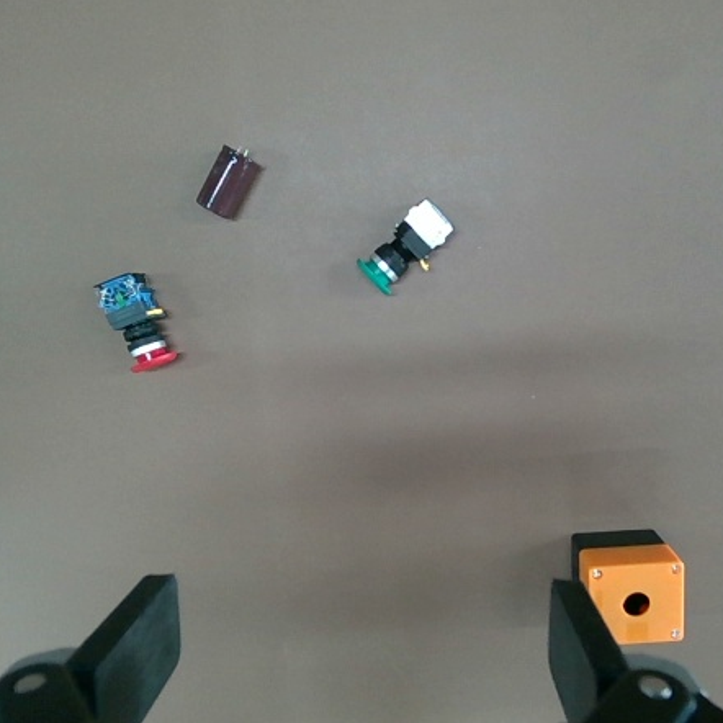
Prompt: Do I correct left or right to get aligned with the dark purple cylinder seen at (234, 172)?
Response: I'd say left.

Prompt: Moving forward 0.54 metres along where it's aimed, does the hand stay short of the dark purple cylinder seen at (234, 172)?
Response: No

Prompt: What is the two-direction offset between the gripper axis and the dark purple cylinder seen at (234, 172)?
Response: It's 0.125 metres left and 0.169 metres up in the gripper's frame.

